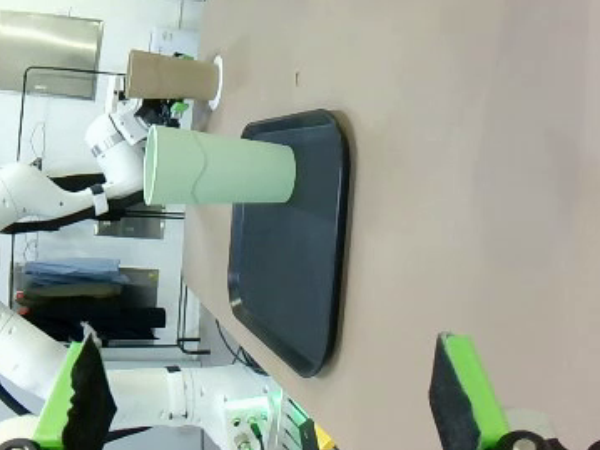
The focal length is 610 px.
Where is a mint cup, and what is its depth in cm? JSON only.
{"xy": [193, 166], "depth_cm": 62.0}
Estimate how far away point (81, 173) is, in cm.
424.6
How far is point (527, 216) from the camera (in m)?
0.33
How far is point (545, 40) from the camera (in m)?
0.32
